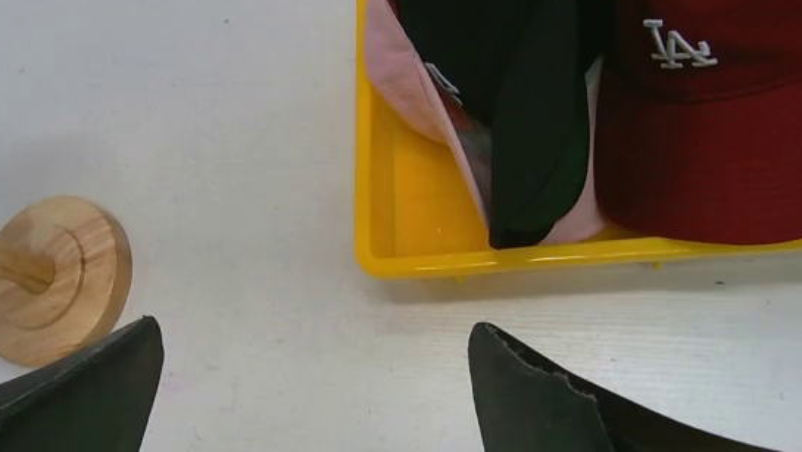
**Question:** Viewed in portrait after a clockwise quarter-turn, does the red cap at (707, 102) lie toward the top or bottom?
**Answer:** bottom

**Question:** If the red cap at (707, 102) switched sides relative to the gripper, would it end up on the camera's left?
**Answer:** yes

